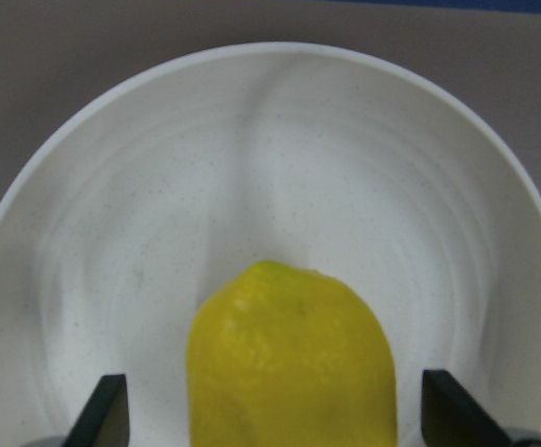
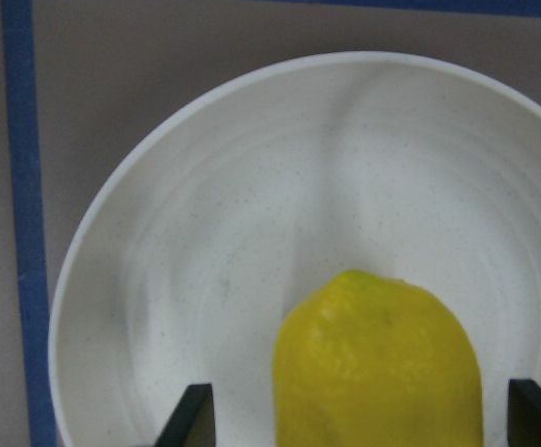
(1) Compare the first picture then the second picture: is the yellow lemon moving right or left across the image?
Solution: right
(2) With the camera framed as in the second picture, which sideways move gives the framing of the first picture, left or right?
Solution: right
